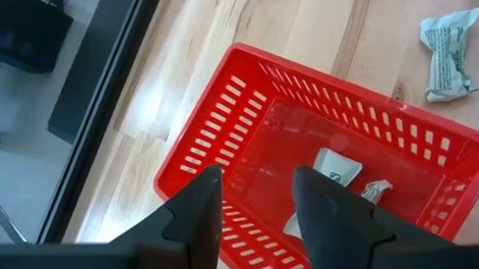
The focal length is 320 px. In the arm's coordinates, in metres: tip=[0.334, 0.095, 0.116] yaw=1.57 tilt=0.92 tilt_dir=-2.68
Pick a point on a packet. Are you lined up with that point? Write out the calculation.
Packet: pixel (445, 30)
Spot straight below the gripper: (338, 219)
Error right in the image ≈ 0.081 m
Error up in the image ≈ 0.098 m
Image right, in the arm's axes = (cos(yaw), sin(yaw)) = (cos(1.57), sin(1.57)) = (0.001, 1.000)
Image up, in the arm's axes = (-sin(yaw), cos(yaw)) = (-1.000, 0.001)
Move = error right * image right + error up * image up = 0.081 * (0.001, 1.000) + 0.098 * (-1.000, 0.001) = (-0.098, 0.081) m
Target = tip + move = (0.334, 0.095) + (-0.098, 0.081) = (0.236, 0.176) m
Length of the move = sqrt((-0.098)^2 + 0.081^2) = 0.127 m
Lined up (within 0.02 m)? 0.127 >= 0.02, so no
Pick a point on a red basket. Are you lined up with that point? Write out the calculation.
Red basket: pixel (278, 110)
Spot straight below the gripper: (338, 219)
Error right in the image ≈ -0.030 m
Error up in the image ≈ 0.080 m
Image right, in the arm's axes = (cos(yaw), sin(yaw)) = (cos(1.57), sin(1.57)) = (0.001, 1.000)
Image up, in the arm's axes = (-sin(yaw), cos(yaw)) = (-1.000, 0.001)
Move = error right * image right + error up * image up = -0.030 * (0.001, 1.000) + 0.080 * (-1.000, 0.001) = (-0.080, -0.030) m
Target = tip + move = (0.334, 0.095) + (-0.080, -0.030) = (0.254, 0.065) m
Length of the move = sqrt((-0.080)^2 + (-0.030)^2) = 0.085 m
Lined up (within 0.02 m)? 0.085 >= 0.02, so no
